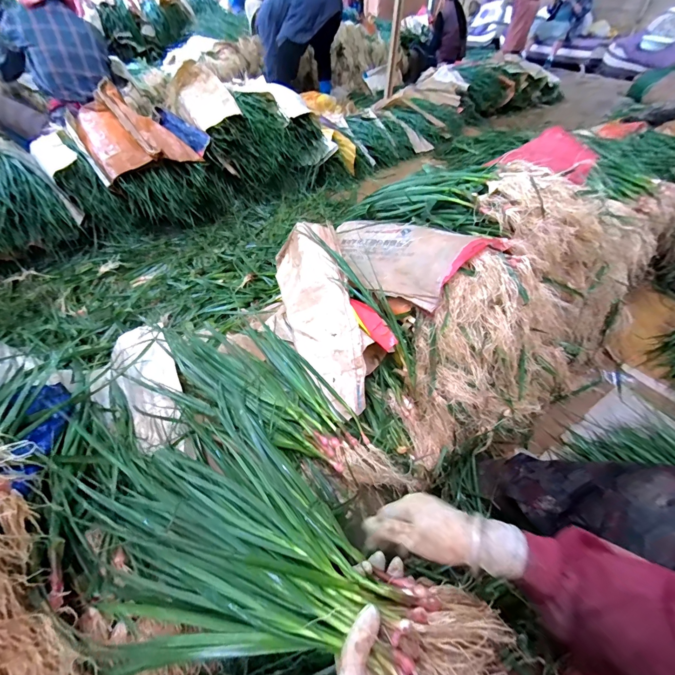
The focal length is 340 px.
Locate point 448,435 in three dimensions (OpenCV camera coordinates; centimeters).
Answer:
(23.0, 20.3, 71.3)

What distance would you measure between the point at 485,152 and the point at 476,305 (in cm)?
220.7

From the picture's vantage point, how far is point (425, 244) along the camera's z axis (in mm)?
710

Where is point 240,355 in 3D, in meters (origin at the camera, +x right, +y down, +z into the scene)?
(-0.200, 0.037, 0.708)

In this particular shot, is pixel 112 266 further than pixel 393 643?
Yes

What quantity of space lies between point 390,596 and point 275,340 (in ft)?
1.833

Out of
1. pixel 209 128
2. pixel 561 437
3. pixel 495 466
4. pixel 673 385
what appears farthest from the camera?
pixel 209 128

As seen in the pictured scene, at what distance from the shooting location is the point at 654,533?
390 millimetres

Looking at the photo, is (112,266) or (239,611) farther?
(112,266)

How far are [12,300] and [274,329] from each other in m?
0.984

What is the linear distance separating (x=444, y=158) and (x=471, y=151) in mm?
193

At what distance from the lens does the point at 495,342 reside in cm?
65.0

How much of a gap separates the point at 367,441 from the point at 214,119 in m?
1.529

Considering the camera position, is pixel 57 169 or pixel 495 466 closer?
pixel 495 466

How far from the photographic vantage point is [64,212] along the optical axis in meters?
1.295

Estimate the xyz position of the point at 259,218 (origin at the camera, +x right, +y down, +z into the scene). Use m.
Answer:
(-0.365, -0.560, 1.615)

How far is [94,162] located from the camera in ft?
4.596

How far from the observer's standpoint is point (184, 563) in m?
0.373

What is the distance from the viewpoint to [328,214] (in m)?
1.721

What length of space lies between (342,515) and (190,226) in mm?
1411

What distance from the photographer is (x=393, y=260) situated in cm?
75.1

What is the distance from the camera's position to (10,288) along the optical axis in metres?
1.220

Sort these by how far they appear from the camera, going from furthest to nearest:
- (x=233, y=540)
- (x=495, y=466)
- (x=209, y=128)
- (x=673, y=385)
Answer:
(x=209, y=128)
(x=673, y=385)
(x=495, y=466)
(x=233, y=540)
